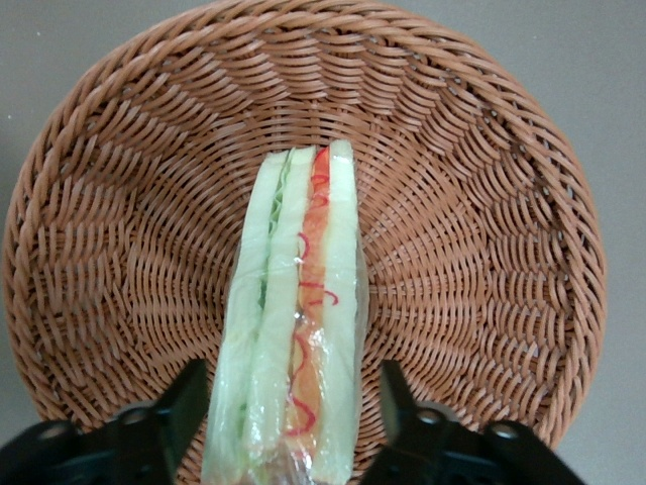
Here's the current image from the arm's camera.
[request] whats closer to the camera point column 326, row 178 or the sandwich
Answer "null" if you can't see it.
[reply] The sandwich
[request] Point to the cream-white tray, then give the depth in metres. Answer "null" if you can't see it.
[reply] null
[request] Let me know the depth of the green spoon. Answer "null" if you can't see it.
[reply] null
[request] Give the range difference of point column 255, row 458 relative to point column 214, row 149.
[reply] -0.094 m
